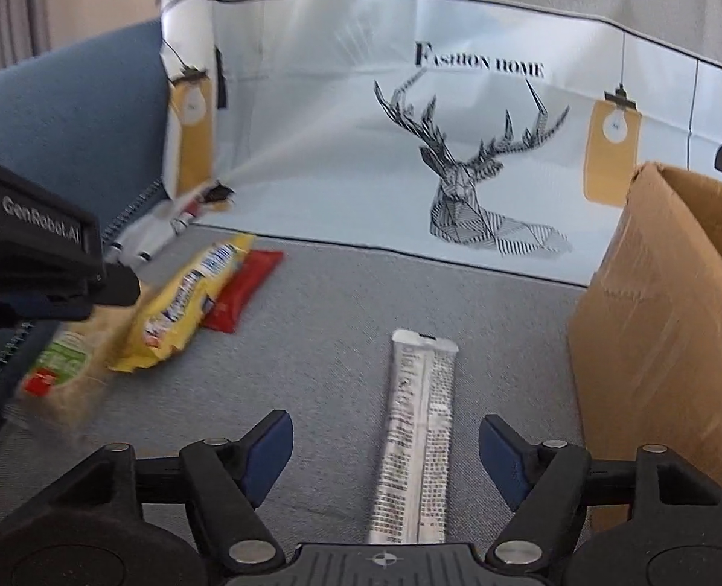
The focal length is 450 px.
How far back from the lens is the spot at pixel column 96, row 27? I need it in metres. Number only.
0.59

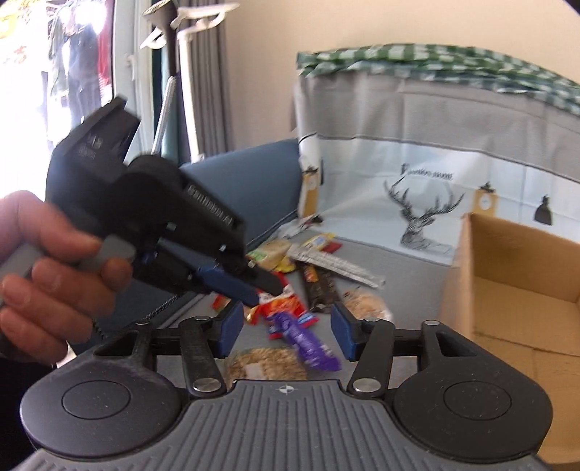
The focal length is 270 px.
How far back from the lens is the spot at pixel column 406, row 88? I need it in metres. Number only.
0.52

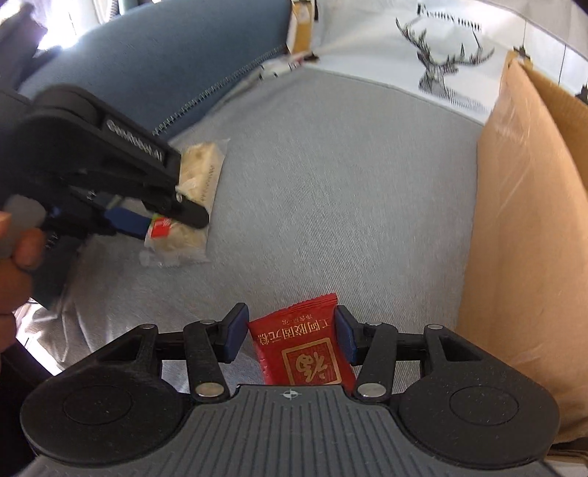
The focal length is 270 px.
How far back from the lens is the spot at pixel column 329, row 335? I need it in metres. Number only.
0.12

